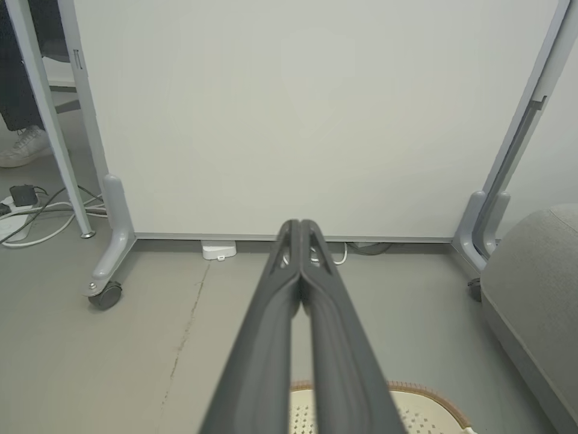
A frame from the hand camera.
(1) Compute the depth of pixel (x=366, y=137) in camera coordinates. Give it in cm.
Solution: 69cm
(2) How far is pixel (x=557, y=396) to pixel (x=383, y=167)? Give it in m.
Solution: 0.55m
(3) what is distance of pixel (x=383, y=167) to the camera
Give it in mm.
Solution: 738mm
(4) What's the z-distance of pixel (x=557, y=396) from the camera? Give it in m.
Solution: 0.43m
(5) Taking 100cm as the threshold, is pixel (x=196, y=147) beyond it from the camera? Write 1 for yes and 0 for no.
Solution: 0
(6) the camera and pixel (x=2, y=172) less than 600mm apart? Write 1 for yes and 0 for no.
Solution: 0
